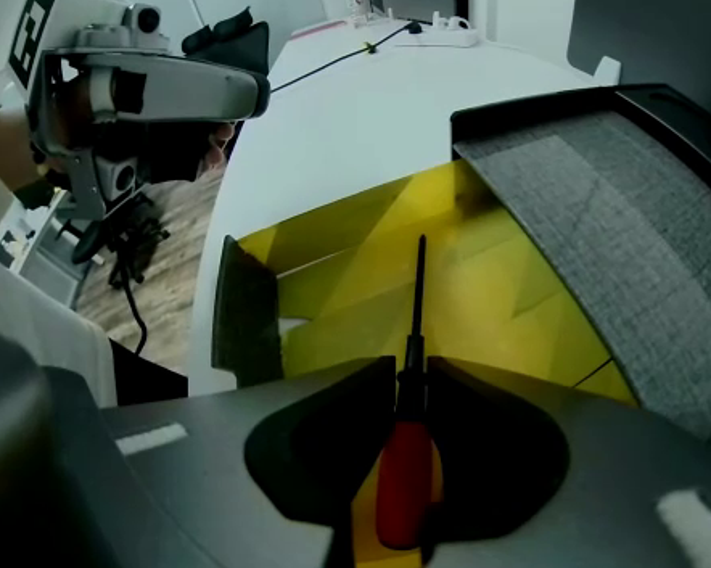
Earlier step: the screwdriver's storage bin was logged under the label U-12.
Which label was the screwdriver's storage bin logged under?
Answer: U-12
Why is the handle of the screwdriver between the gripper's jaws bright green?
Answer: The screwdriver's handle is red, not green.
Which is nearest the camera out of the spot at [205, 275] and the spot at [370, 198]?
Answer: spot at [370, 198]
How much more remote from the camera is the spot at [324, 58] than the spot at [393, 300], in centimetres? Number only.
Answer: 37.1
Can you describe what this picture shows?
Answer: A gripper with dark jaws holds a red-handled screwdriver over a yellow-bottomed container on a white table, with another gripper device held by a hand at the upper left.
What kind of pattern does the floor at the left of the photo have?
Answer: Wood grain
